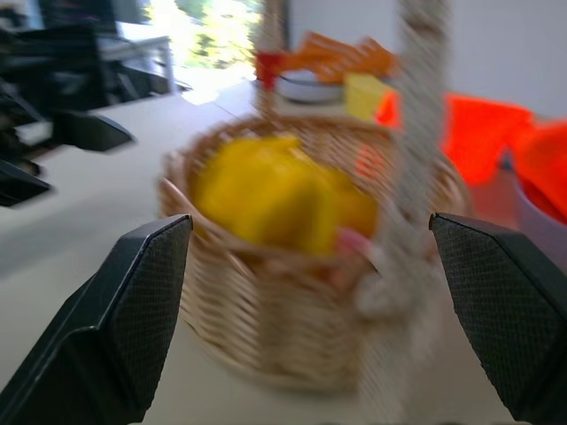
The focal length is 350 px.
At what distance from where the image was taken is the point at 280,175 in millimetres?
199

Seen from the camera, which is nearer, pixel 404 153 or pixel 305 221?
pixel 404 153

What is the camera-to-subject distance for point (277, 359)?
18.9 cm

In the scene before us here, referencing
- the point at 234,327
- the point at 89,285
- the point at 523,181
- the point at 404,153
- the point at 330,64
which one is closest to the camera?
the point at 89,285

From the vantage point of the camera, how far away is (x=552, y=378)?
61 millimetres

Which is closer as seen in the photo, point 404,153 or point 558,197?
point 404,153

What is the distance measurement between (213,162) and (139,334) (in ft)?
0.663

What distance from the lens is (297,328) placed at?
17.3cm

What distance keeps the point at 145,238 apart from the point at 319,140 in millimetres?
258

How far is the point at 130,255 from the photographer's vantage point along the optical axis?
7.0cm

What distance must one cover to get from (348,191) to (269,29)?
0.455 ft

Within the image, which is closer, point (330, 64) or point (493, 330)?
point (493, 330)

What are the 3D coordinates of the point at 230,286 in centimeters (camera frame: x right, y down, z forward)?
(-2.4, 3.6, 17.1)

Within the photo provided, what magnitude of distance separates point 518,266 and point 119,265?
7.7 cm

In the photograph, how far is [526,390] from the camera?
6.3 centimetres

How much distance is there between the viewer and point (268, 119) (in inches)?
11.94

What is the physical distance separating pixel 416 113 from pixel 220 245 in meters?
0.098

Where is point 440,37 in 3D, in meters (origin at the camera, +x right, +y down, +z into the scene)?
(0.052, -0.056, 0.111)

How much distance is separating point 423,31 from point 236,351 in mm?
179

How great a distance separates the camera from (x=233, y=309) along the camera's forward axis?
0.180m

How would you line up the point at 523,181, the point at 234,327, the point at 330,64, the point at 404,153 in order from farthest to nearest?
the point at 330,64 > the point at 523,181 > the point at 234,327 > the point at 404,153

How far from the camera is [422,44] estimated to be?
0.110m

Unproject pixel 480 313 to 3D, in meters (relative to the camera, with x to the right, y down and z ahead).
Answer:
(0.045, 0.023, 0.077)
